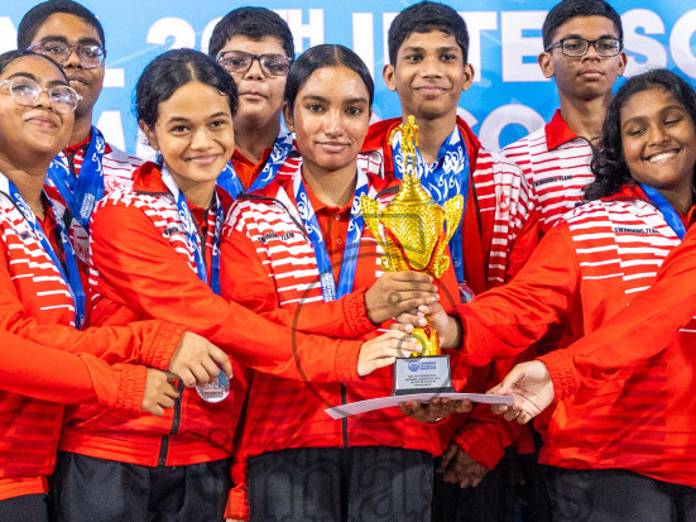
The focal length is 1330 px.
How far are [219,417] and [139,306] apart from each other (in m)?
0.30

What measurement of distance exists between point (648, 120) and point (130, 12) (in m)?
1.58

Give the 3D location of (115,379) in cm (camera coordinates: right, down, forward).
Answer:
(-47, 24, 270)

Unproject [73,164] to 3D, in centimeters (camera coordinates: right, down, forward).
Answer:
(-66, -23, 327)

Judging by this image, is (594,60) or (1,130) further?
(594,60)

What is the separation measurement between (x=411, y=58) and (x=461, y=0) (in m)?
0.65

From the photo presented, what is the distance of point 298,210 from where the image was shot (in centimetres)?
299

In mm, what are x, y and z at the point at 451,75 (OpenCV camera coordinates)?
(255, -449, 3307)

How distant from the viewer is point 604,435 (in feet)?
9.73

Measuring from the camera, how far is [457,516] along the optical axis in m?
3.44

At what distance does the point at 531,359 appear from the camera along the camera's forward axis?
324 cm

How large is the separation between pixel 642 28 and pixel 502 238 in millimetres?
909

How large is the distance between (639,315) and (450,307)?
42 centimetres

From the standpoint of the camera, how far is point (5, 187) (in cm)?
288

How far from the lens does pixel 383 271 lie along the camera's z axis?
295cm

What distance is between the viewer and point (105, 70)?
12.5ft

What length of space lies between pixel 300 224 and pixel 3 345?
0.71 m

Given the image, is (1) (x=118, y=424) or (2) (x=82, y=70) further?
(2) (x=82, y=70)

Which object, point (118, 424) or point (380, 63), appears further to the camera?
point (380, 63)

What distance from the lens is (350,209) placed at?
9.90 ft

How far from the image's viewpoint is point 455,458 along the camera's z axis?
3213 millimetres
